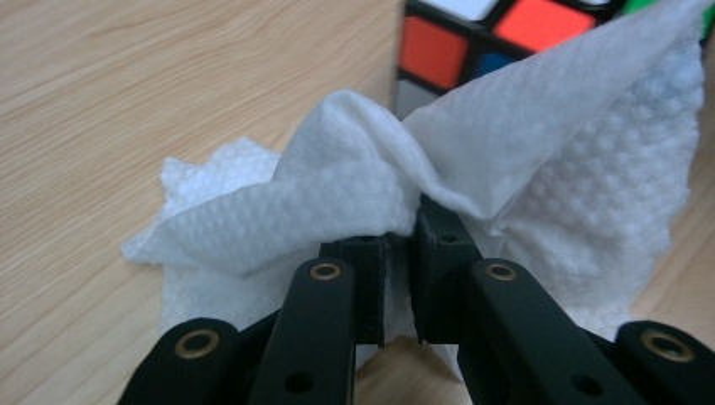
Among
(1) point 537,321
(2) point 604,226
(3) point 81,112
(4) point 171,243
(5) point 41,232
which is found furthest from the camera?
(3) point 81,112

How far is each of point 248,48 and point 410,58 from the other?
0.075 metres

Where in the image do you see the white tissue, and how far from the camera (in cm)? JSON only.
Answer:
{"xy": [354, 203], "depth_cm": 6.4}

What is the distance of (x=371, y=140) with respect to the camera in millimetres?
65

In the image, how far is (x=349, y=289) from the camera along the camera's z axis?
57 mm

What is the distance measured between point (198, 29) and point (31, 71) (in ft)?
0.221

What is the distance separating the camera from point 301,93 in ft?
0.452

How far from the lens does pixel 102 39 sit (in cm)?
15.3

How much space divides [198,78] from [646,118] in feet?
0.465

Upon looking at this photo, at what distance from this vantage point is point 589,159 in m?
0.068

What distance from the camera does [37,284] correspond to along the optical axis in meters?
0.109

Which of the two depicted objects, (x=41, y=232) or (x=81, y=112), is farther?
(x=81, y=112)

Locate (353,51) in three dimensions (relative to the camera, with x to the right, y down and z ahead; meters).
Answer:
(-0.002, -0.061, 0.147)

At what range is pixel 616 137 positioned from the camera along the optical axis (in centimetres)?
6.5

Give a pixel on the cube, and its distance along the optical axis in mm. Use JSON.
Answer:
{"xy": [471, 43], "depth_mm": 93}

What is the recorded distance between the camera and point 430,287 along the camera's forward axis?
6.7 cm

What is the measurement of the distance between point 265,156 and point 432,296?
0.238 feet

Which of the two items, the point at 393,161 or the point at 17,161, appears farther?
the point at 17,161

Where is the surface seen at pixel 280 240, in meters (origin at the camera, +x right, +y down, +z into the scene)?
(-0.015, 0.007, 0.070)
